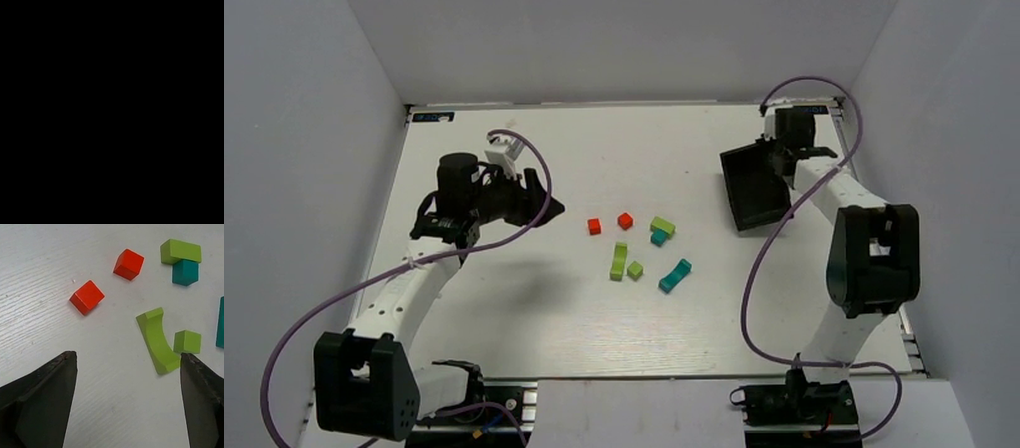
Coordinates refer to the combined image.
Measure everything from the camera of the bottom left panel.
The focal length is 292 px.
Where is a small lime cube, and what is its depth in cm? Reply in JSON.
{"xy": [188, 341], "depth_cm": 36.0}
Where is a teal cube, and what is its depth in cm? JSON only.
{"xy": [185, 274], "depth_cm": 37.7}
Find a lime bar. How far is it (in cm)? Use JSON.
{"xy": [180, 251], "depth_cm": 38.0}
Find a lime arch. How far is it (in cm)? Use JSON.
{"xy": [158, 340], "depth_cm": 35.7}
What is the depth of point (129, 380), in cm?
34.2
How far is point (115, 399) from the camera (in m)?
0.330
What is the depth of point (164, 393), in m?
0.359
